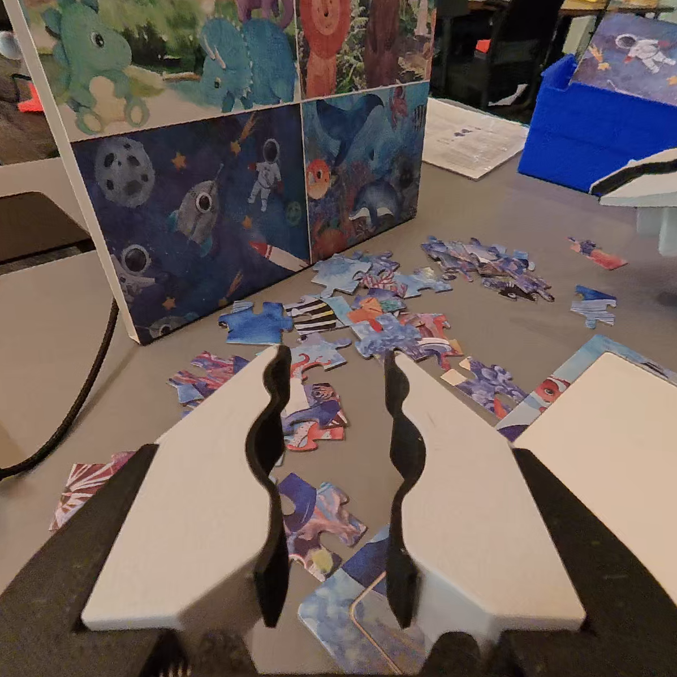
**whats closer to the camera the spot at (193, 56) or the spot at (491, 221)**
the spot at (193, 56)

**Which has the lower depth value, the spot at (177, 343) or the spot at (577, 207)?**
the spot at (177, 343)

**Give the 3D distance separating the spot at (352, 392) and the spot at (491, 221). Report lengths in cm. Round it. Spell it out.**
thirty centimetres

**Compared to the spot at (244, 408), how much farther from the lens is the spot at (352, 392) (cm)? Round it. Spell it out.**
seventeen centimetres

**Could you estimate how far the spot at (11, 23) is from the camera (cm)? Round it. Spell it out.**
twenty-two centimetres

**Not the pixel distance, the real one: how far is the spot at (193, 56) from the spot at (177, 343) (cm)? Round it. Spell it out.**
fifteen centimetres

